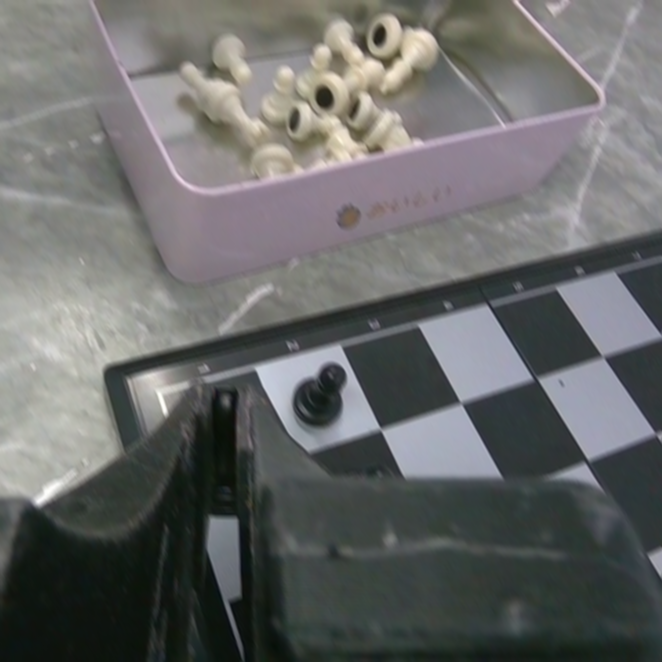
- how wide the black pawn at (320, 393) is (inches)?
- 0.6 in
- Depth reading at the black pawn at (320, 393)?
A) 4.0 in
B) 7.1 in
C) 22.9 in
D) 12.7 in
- B)
